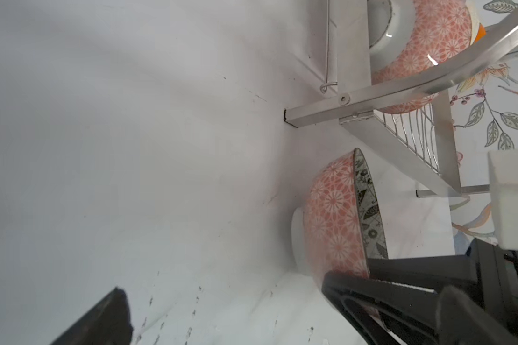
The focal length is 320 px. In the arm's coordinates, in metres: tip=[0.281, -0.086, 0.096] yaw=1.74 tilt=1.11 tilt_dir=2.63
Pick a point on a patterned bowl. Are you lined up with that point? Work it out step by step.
Patterned bowl: at (418, 18)
Spot straight below the gripper: (128, 283)
Gap right in the image ≈ 0.150 m
Gap up in the image ≈ 0.170 m
Image right, in the arm's axes = (cos(yaw), sin(yaw)) = (cos(1.74), sin(1.74)) = (-0.168, 0.986)
Image up, in the arm's axes = (-sin(yaw), cos(yaw)) = (-0.986, -0.168)
Move = gap right × image right + gap up × image up = 0.150 × (-0.168, 0.986) + 0.170 × (-0.986, -0.168) = (-0.193, 0.119) m
Goal = tip + move = (0.281, -0.086) + (-0.193, 0.119) = (0.088, 0.033) m
Distance to move = √((-0.193)² + 0.119²) = 0.227 m
Lined up (within 0.02 m)? 0.227 ≥ 0.02, so no
